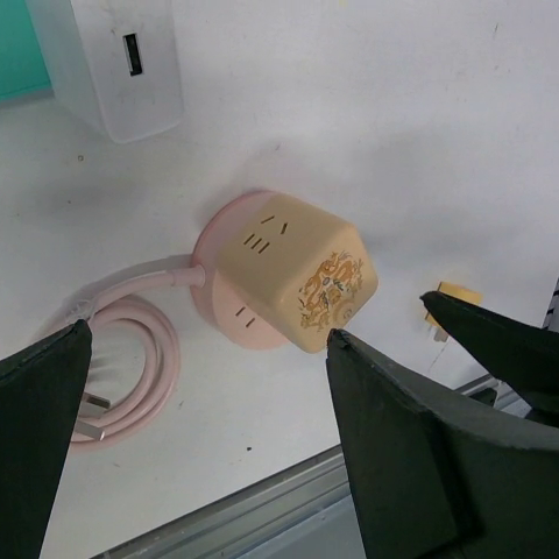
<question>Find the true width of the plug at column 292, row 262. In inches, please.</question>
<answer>3.8 inches.</answer>
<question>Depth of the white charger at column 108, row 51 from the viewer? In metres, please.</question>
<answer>0.139 metres.</answer>
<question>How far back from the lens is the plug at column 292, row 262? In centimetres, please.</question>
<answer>21.4 centimetres.</answer>
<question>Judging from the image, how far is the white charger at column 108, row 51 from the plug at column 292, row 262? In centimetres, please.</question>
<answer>11.8 centimetres.</answer>
